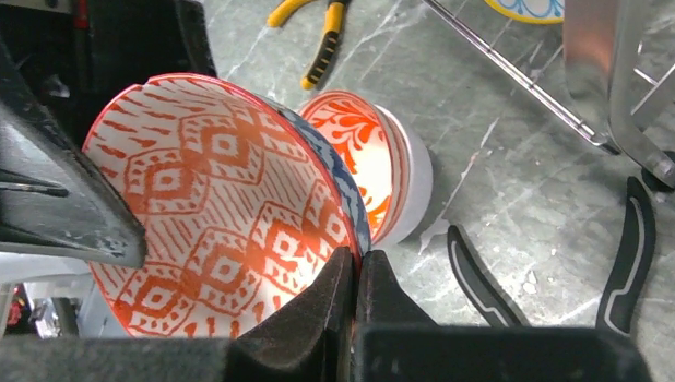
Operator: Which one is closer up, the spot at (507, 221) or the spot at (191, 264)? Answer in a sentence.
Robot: Pretty sure it's the spot at (191, 264).
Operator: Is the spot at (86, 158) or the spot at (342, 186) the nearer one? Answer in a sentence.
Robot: The spot at (342, 186) sits closer.
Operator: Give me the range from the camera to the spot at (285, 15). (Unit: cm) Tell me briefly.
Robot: Approximately 50.8cm.
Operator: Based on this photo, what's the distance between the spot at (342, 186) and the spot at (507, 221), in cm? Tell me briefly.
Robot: Best guess: 20.8cm.
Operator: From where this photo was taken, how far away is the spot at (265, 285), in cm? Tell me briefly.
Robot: About 18.9cm from the camera.
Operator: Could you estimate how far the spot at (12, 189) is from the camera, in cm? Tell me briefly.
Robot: Depth: 17.9cm.
